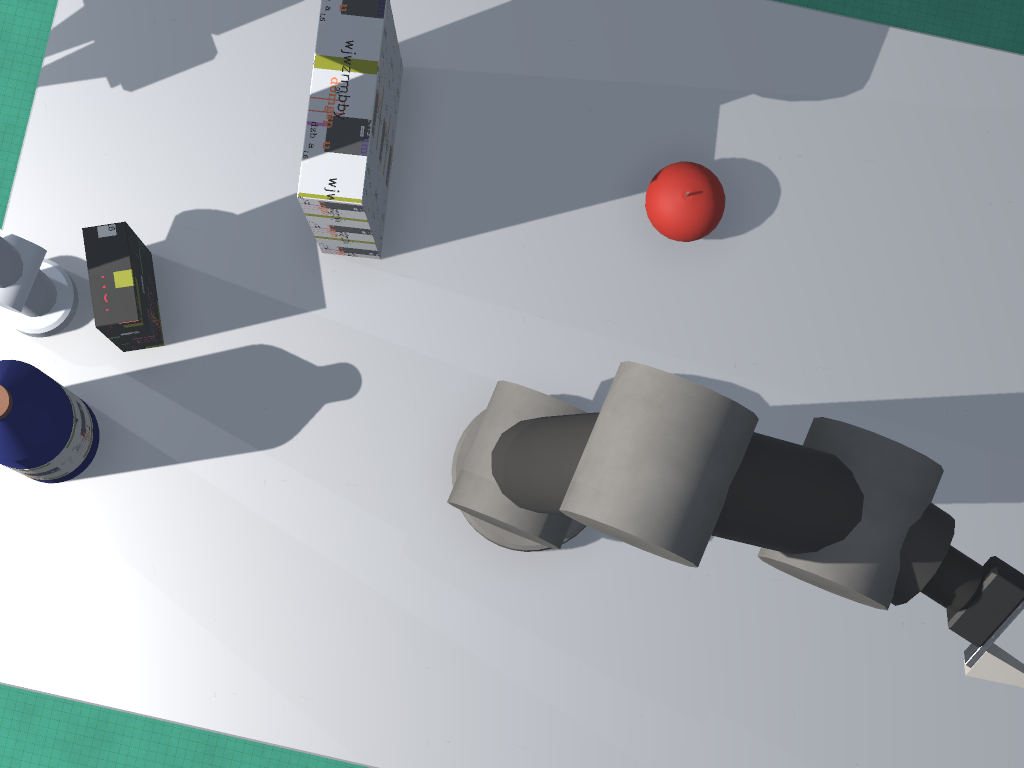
Query: Okay, how far behind pixel (794,551) does pixel (465,41) sit? Round it. Tell me briefly.
Result: by 0.5 meters
Query: In this picture, how far from the camera is the box @ (122,287)? Round it. Tell me briefly.
Result: Maybe 2.5 meters.
Query: What's the depth of pixel (653,191) in this frame? Round it. Tell me briefly.
Result: 2.7 meters.
Query: how far away is pixel (493,523) from the camera in this shot
Round it. Answer in a sentence.
Result: The camera is 2.6 meters from pixel (493,523).
